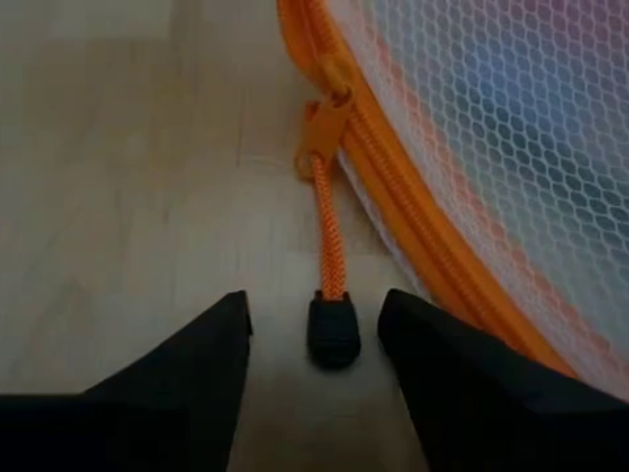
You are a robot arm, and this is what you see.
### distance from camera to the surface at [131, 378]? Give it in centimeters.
6.1 cm

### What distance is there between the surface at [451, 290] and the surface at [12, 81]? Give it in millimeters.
147 mm

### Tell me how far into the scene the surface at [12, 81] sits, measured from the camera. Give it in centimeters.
12.9 cm

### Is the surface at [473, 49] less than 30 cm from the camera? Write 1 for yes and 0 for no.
1

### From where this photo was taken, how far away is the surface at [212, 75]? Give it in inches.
5.4 in

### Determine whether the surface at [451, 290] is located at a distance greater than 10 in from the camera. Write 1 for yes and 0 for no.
0

